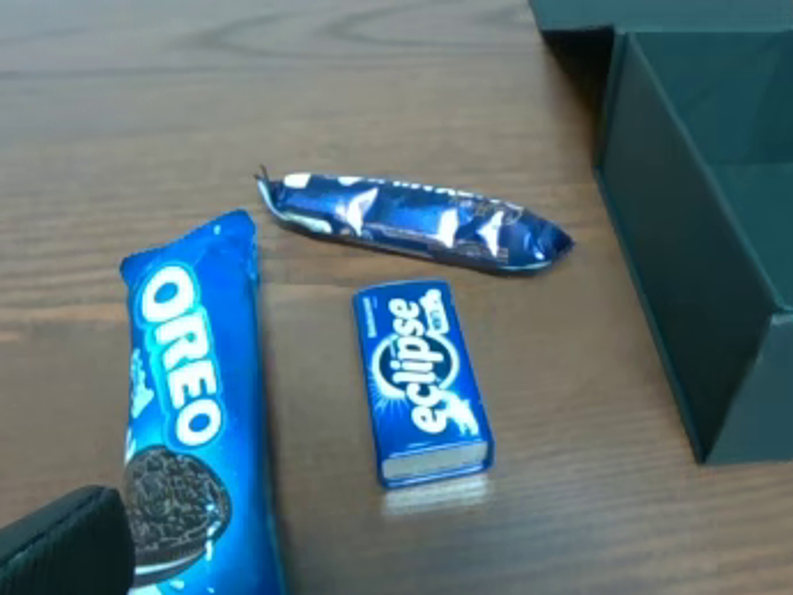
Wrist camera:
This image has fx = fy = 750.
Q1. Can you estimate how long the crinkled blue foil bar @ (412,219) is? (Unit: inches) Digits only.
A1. 5.6

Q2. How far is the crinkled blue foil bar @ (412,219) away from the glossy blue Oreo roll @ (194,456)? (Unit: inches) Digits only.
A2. 5.7

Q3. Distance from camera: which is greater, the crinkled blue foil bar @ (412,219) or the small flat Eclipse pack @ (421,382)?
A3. crinkled blue foil bar

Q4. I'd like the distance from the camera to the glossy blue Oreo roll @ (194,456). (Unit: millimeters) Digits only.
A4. 218

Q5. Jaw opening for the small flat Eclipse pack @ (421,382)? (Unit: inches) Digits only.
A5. 1.5

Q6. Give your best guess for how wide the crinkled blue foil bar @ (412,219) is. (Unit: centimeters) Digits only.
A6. 3.2

